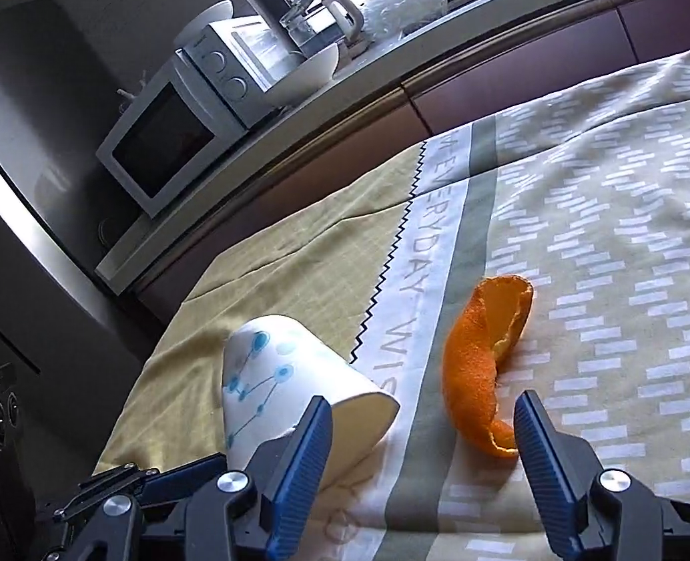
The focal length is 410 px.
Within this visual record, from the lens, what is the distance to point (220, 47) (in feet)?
2.325

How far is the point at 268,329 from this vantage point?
0.198m

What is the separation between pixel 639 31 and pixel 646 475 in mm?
617

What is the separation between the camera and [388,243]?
28.6cm

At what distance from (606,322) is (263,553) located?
140 mm

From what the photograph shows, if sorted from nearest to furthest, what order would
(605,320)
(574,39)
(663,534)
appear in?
1. (663,534)
2. (605,320)
3. (574,39)

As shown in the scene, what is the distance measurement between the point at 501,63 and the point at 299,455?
56.6 cm

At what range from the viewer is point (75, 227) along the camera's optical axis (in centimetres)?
83.0

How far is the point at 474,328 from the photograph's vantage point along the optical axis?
14.5 centimetres

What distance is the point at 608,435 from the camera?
0.104 metres

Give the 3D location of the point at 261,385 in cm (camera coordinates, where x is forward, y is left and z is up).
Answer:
(17.3, 3.8, -4.5)

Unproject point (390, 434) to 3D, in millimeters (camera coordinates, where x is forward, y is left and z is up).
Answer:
(167, -18, -66)

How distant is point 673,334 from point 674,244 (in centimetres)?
4.7

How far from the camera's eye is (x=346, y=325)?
24.8 centimetres

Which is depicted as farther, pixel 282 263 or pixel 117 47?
pixel 117 47

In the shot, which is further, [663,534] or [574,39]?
[574,39]

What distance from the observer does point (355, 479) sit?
16.1 centimetres

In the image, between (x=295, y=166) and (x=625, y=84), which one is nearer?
(x=625, y=84)

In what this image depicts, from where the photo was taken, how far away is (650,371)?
0.351ft

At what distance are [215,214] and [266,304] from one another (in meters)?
0.425

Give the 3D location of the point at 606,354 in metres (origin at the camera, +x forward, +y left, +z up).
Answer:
(0.124, -0.093, -0.026)

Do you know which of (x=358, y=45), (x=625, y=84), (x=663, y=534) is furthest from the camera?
(x=358, y=45)
